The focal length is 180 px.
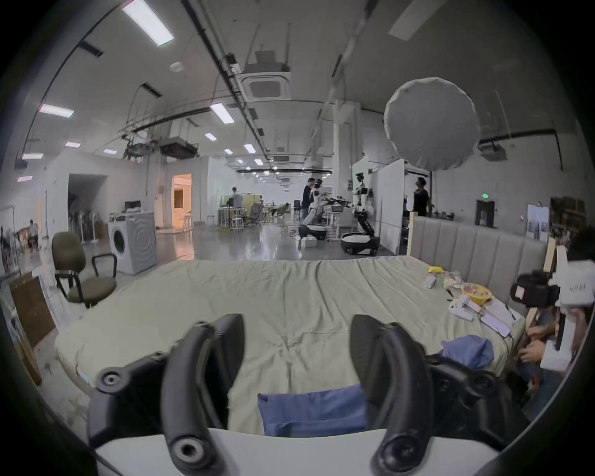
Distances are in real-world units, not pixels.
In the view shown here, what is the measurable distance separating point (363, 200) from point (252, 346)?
2.93m

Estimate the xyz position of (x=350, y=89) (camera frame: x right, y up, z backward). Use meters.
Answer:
(1.762, 5.014, -4.338)

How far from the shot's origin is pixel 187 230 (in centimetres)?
575.5

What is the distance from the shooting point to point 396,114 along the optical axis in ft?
3.27

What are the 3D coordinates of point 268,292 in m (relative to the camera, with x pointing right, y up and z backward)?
(-0.136, -0.245, -0.775)

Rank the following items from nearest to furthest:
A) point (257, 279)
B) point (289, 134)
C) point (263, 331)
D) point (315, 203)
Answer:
point (263, 331) → point (257, 279) → point (315, 203) → point (289, 134)

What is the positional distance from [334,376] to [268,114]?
834.2cm

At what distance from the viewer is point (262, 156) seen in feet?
23.59

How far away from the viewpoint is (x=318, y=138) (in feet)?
22.54

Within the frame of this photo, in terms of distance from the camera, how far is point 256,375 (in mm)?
336

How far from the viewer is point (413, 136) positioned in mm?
1062

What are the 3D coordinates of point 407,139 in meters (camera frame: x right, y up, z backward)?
(0.894, 0.806, -1.111)

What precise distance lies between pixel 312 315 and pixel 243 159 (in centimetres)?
788.0

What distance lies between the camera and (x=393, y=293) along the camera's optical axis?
74.7 centimetres

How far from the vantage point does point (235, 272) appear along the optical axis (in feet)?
3.27

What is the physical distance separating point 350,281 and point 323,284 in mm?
149

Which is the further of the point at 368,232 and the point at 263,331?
the point at 368,232

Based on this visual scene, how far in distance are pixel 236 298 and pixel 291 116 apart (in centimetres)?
785.5

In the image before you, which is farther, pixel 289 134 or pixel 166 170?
pixel 289 134

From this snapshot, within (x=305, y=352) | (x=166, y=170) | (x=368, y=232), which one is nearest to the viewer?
(x=305, y=352)

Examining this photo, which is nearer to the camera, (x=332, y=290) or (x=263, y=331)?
(x=263, y=331)

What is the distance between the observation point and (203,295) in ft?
2.31

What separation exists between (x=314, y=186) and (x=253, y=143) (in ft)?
14.49
